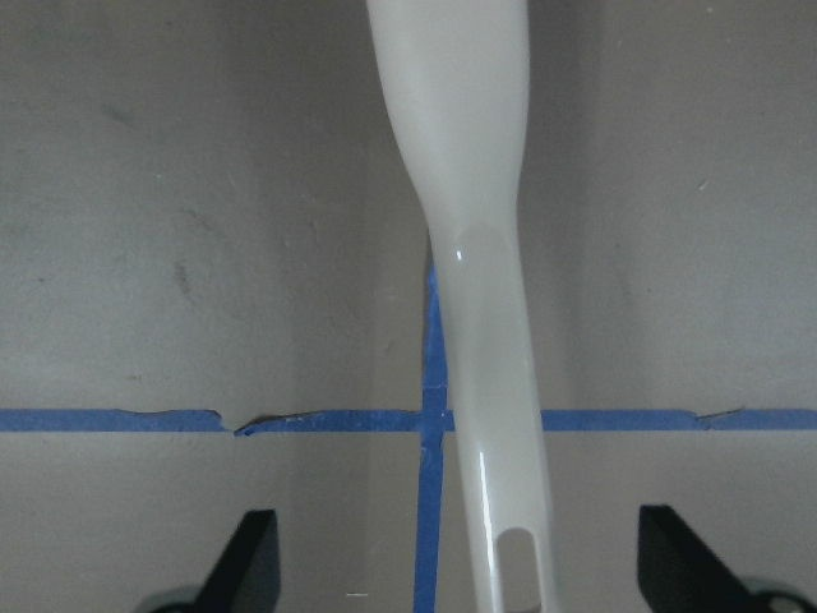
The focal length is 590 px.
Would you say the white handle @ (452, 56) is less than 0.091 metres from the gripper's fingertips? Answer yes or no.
no
